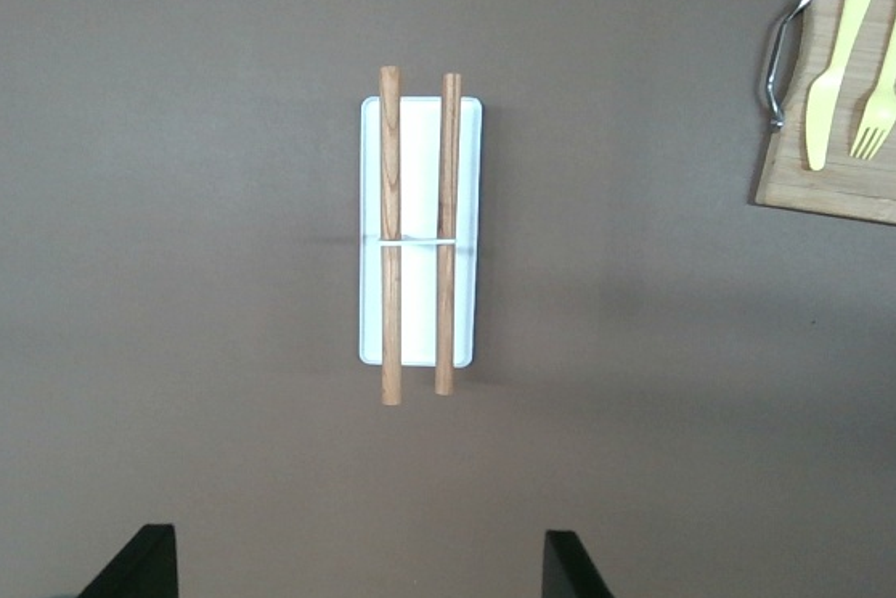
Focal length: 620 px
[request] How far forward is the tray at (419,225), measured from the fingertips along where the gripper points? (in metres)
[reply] The tray at (419,225): 0.412 metres.
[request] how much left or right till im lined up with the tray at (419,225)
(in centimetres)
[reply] Around 2.7 centimetres right.
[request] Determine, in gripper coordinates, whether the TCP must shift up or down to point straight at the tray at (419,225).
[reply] It's up.
